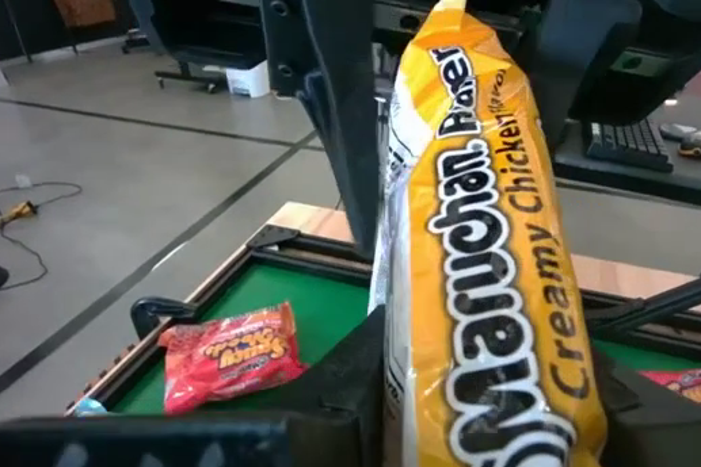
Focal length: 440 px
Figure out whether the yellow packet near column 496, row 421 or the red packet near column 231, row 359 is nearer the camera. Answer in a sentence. The red packet near column 231, row 359 and the yellow packet near column 496, row 421 differ in depth, and the closer of them is the yellow packet.
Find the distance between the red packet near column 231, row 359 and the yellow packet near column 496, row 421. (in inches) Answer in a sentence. Taking depth into account, the red packet near column 231, row 359 and the yellow packet near column 496, row 421 are 17.9 in apart.
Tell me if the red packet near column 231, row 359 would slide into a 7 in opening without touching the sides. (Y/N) Y
